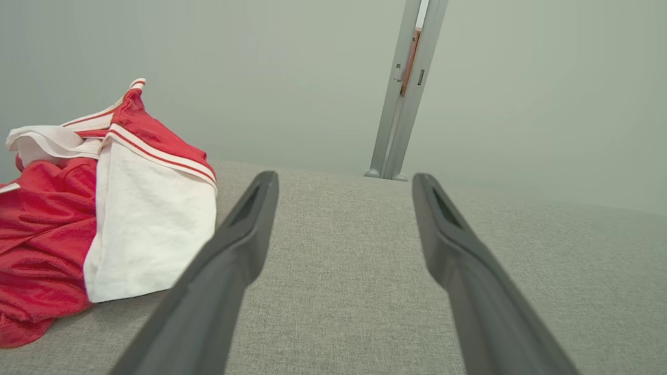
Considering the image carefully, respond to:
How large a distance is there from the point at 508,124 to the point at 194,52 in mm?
741

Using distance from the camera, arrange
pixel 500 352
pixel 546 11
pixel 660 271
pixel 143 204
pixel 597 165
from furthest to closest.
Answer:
pixel 597 165 > pixel 546 11 > pixel 660 271 > pixel 143 204 > pixel 500 352

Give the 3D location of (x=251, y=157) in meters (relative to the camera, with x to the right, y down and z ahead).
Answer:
(-0.199, -0.075, 0.816)

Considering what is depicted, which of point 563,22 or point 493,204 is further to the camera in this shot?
point 563,22

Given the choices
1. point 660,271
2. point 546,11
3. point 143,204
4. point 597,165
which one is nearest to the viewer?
point 143,204

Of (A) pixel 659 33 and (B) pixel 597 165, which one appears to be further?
(B) pixel 597 165

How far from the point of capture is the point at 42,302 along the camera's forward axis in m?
0.228

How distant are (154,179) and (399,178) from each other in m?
0.666

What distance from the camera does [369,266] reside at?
1.079ft

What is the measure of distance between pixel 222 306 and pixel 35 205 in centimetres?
26.2

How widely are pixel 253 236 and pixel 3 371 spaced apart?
248 millimetres

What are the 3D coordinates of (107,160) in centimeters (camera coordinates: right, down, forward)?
(-17.7, -2.1, 25.8)

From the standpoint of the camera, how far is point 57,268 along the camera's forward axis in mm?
233

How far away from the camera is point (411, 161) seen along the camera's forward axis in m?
0.833

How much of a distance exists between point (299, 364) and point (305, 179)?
272 mm

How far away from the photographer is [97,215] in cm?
24.5

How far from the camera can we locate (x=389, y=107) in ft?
2.523

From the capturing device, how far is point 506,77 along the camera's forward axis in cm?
73.7

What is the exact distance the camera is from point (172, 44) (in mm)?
682

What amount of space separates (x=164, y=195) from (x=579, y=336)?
1.223 feet

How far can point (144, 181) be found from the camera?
26.3 cm

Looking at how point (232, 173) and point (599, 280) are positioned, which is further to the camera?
point (232, 173)

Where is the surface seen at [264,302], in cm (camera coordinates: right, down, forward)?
(-5.6, 9.3, 27.7)
